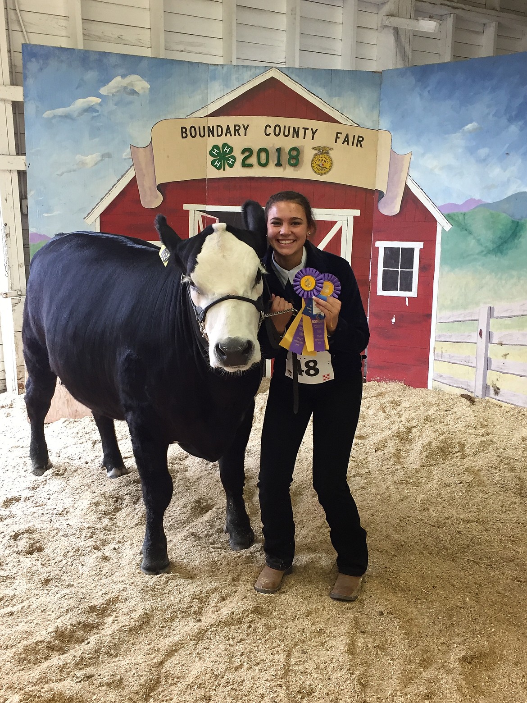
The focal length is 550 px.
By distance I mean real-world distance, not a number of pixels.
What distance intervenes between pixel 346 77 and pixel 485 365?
275cm

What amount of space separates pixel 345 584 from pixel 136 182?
11.7 feet

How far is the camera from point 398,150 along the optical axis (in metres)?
4.77

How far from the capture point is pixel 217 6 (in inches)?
199

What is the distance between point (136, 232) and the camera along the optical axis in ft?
15.2

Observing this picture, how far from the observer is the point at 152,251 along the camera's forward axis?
283cm

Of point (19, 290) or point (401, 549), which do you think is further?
point (19, 290)

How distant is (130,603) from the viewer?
2.19 meters

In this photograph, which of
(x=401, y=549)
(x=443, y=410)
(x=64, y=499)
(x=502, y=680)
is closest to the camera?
(x=502, y=680)

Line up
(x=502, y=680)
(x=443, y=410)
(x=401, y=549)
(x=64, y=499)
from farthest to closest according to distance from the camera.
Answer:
1. (x=443, y=410)
2. (x=64, y=499)
3. (x=401, y=549)
4. (x=502, y=680)

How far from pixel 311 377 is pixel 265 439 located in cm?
33

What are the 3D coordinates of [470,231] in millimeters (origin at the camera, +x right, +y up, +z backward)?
(1739, 1007, -4594)

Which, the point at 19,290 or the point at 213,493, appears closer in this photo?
the point at 213,493

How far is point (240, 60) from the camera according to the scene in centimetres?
522

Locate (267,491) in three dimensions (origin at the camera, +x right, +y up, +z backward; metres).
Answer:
(0.02, -0.55, -2.16)

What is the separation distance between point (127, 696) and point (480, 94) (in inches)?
185

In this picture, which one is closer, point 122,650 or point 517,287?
point 122,650

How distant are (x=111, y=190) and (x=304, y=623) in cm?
361

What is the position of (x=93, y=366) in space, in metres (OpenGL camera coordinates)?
(-0.83, -0.07, -2.67)

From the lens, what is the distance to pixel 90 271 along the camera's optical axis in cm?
283

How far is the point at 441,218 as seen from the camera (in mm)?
4719

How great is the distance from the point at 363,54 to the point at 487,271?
2.72m

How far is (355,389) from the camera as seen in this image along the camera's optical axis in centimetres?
211
